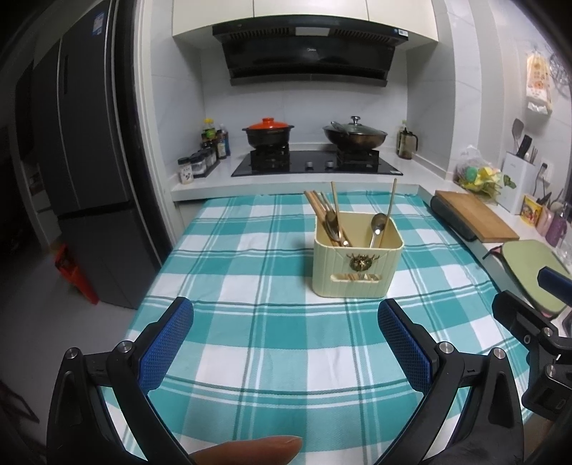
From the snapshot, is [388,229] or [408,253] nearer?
[388,229]

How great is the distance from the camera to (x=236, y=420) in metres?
0.226

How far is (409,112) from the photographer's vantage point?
104.7cm

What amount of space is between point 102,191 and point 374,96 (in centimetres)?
155.0

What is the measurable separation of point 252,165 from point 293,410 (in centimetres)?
95.1

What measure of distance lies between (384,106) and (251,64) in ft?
2.672

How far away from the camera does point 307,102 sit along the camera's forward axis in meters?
1.110

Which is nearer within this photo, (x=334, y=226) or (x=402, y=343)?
(x=402, y=343)

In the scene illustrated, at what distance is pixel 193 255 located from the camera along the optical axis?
54.9 cm

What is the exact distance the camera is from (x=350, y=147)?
92.5 centimetres

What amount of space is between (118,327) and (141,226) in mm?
873

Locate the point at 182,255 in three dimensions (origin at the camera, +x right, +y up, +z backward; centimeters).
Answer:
(-27.2, -5.0, -54.7)

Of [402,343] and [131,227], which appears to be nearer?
[402,343]

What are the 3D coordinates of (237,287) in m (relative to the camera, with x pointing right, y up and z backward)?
(-0.099, -0.106, -0.450)

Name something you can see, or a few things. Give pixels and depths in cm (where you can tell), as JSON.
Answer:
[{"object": "red-lidded pot", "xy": [269, 132], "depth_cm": 90.5}, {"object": "stove", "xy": [316, 166], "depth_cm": 93.6}, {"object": "teal-and-white checked tablecloth", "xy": [250, 343], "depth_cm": 34.0}, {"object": "wooden board", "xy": [476, 218]}]

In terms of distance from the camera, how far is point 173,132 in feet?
2.619

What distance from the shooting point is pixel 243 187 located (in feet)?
2.645

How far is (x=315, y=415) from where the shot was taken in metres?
0.231
